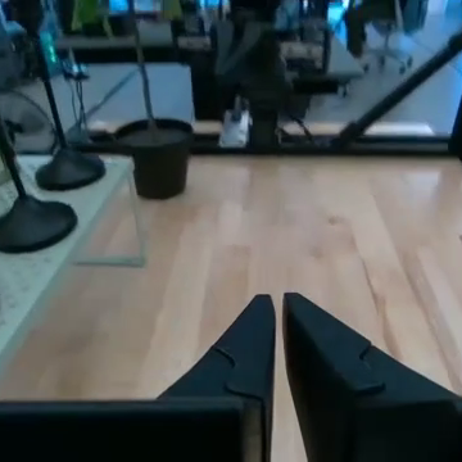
The approach depth from the fingertips to the candle stick holder near <36, 223> is about 21 cm.
Measured against the claw, the candle stick holder near <36, 223> lies left.
